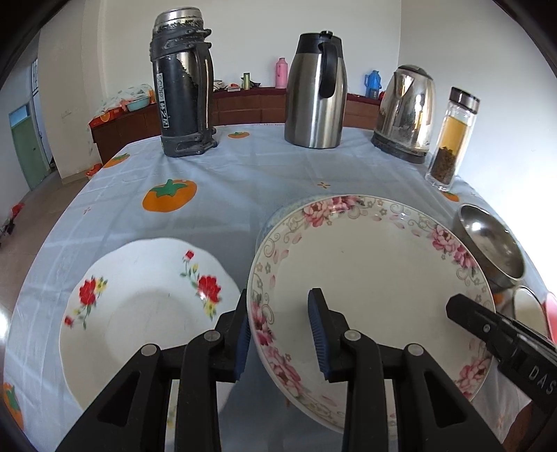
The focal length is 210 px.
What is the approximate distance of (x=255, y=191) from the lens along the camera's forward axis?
0.958 feet

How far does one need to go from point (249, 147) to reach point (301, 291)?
1.212 ft

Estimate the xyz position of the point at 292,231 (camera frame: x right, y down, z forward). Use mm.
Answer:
(8, -6, 149)

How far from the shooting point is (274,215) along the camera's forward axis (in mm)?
254

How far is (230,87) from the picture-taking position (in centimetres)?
173.7

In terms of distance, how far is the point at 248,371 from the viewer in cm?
13.2

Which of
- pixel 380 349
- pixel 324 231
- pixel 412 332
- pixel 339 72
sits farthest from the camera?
pixel 339 72

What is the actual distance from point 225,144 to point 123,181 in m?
0.23

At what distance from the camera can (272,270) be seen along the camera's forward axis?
134mm

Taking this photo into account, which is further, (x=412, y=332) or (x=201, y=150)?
(x=201, y=150)

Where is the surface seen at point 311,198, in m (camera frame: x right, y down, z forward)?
(0.040, -0.055, 0.281)

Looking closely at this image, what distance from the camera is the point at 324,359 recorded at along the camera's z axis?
6.9 centimetres

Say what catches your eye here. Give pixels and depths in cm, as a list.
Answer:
- worktop (243, 173): 32.8 cm
- red-flowered plate (139, 313): 15.4 cm
- pink-flowered plate (376, 284): 14.1 cm

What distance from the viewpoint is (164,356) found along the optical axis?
0.212 ft

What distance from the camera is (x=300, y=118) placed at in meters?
0.39

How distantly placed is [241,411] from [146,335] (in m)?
0.10

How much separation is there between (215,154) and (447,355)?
1.491 ft

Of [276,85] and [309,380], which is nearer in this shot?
[309,380]
